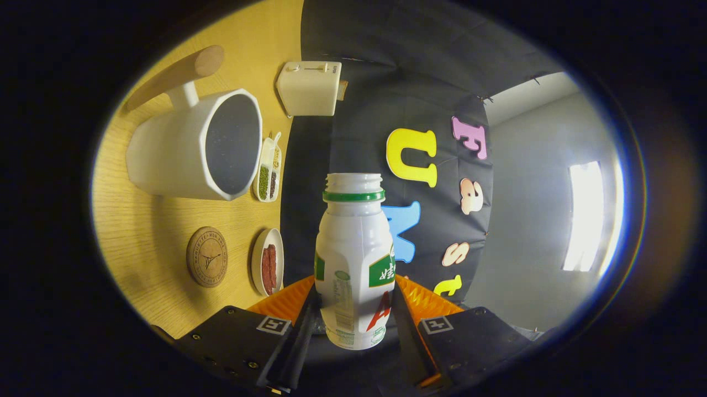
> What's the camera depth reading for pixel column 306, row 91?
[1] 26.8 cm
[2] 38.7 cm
2
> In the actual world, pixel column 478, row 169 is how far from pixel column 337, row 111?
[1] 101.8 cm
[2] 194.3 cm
1
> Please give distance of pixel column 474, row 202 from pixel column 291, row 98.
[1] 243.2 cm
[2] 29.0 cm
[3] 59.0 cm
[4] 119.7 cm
4
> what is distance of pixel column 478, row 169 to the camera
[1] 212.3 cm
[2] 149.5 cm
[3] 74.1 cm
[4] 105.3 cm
4
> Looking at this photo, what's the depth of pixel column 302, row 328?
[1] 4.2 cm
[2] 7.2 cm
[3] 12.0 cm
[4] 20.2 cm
2
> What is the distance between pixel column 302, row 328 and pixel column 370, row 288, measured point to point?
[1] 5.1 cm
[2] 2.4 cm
1
